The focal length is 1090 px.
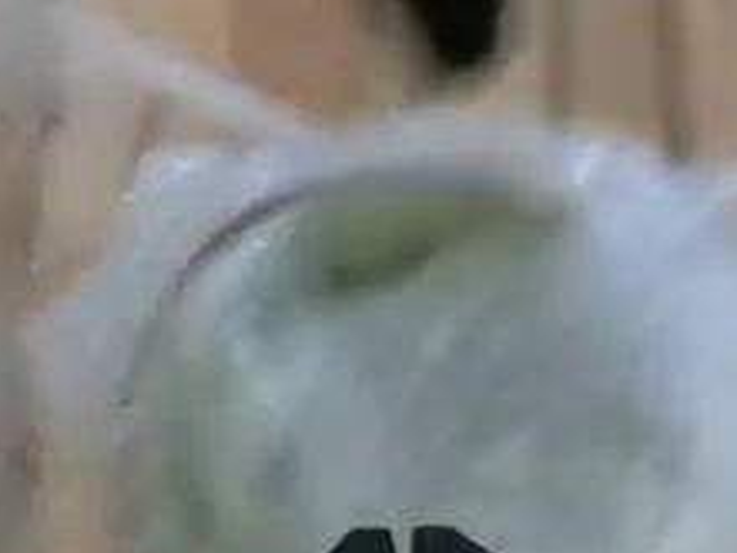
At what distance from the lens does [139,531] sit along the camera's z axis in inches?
10.57

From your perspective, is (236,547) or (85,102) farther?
(85,102)

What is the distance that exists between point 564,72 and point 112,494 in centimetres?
17.7

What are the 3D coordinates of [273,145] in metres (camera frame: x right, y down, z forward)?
(-0.028, -0.037, 0.317)

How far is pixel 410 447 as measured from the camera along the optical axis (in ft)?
0.92

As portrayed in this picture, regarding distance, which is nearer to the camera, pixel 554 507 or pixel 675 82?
pixel 554 507

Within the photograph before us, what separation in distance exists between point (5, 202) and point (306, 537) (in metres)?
0.13

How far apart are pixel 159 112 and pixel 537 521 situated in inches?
6.25

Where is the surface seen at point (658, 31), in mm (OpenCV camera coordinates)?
(85, -71, 335)

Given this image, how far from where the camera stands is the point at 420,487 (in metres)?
0.27

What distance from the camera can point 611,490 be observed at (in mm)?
275

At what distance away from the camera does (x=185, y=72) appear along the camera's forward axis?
0.33 meters

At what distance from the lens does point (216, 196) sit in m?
0.31

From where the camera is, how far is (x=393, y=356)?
0.951 ft

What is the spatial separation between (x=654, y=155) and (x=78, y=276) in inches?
6.50

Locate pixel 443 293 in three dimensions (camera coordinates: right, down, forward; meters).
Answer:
(0.020, 0.005, 0.298)

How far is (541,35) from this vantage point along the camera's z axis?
0.33 meters

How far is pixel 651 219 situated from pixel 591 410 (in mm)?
59

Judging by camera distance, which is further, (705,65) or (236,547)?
(705,65)

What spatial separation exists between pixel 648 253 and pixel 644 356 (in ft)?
0.10

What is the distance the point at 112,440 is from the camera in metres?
0.28
